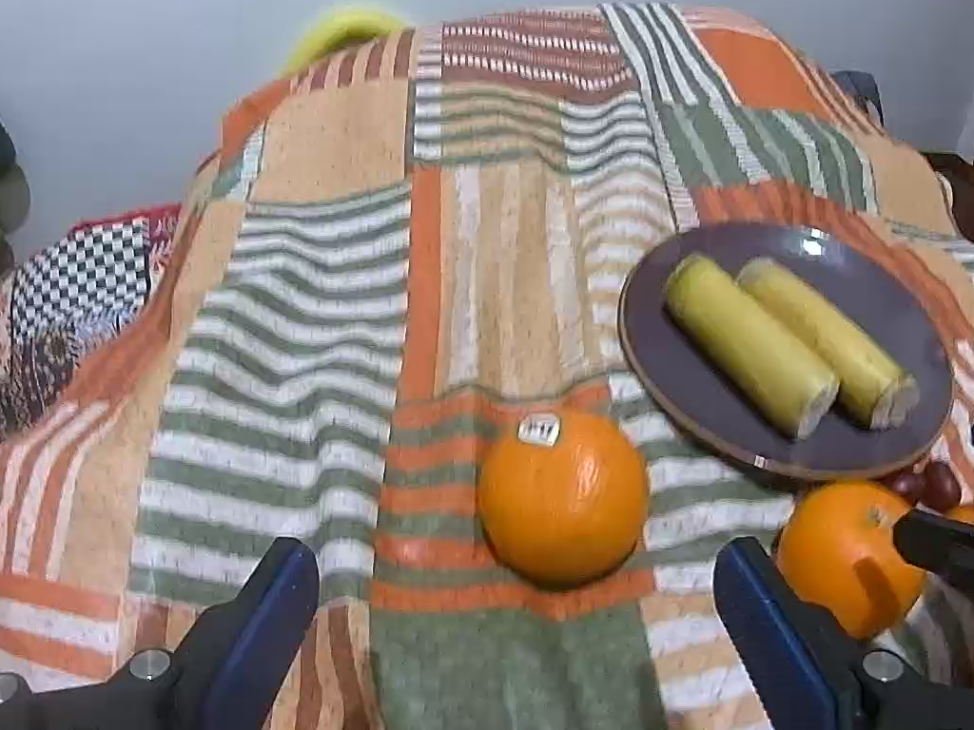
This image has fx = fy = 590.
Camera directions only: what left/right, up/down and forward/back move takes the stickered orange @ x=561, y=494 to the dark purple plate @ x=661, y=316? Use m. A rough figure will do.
0.06 meters right; 0.08 meters up; 0.10 meters forward

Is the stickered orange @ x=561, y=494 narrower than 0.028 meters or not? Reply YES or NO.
NO

